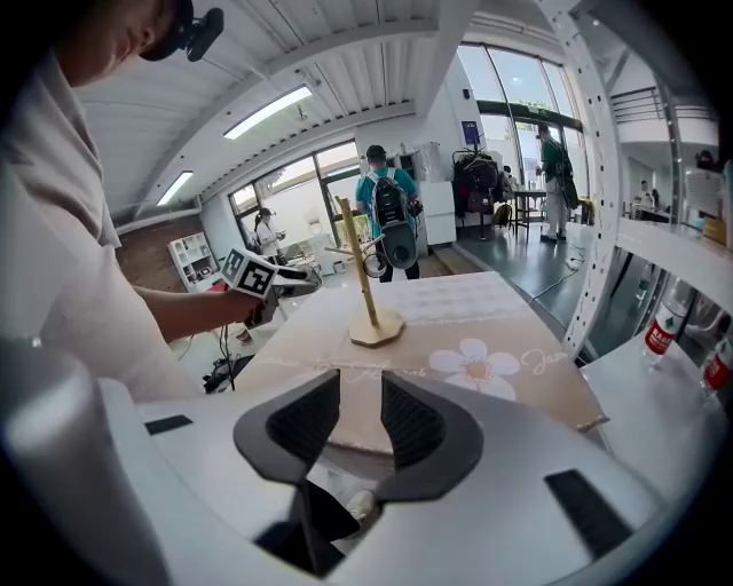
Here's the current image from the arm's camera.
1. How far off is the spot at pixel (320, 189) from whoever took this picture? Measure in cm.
333 cm
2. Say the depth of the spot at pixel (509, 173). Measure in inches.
92 in
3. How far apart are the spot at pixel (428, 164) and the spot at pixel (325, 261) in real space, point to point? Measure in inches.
102 in
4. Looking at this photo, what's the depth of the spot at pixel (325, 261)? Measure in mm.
3414 mm
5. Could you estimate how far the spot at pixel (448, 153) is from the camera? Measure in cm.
250 cm
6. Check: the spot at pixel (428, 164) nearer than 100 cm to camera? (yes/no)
No
